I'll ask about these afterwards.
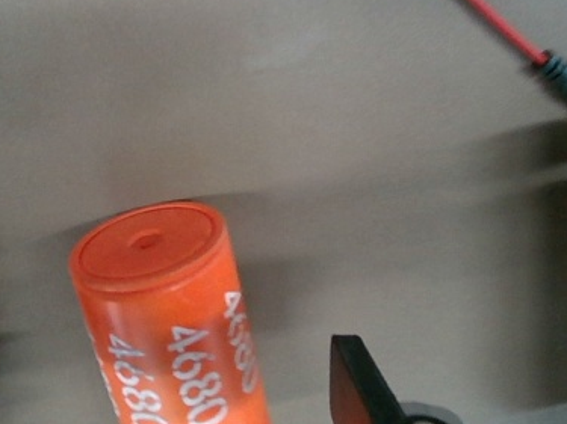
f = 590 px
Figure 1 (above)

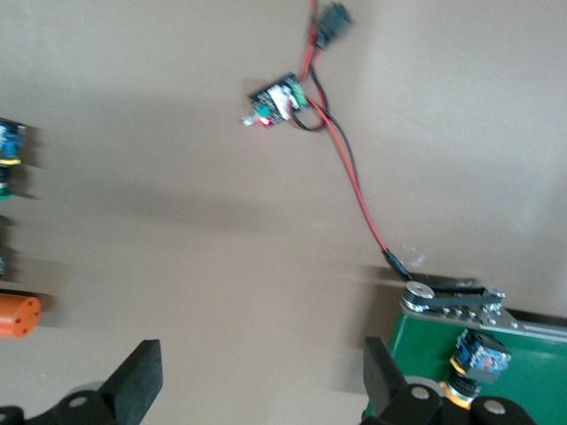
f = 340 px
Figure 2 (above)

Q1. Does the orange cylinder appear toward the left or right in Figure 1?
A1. left

